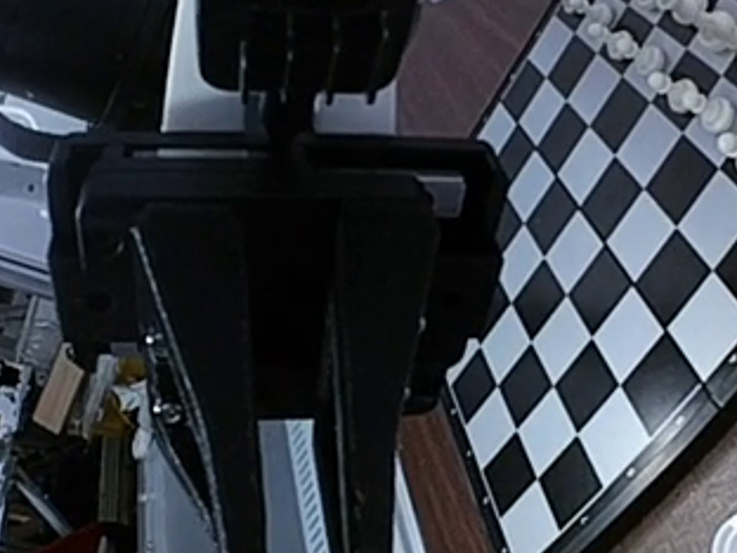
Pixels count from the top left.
1. Determine the distance from the point at (175, 398) to the point at (98, 381). I need it in millimetres.
1015
2. What's the 3D distance the point at (440, 64) to the point at (601, 242) in millimetres?
297
3. Depth comparison between the point at (5, 405) and the point at (440, 64): which is farther?
point at (5, 405)
4. Depth check: which is nearer the camera, the point at (175, 398) or the point at (601, 242)?
point at (175, 398)
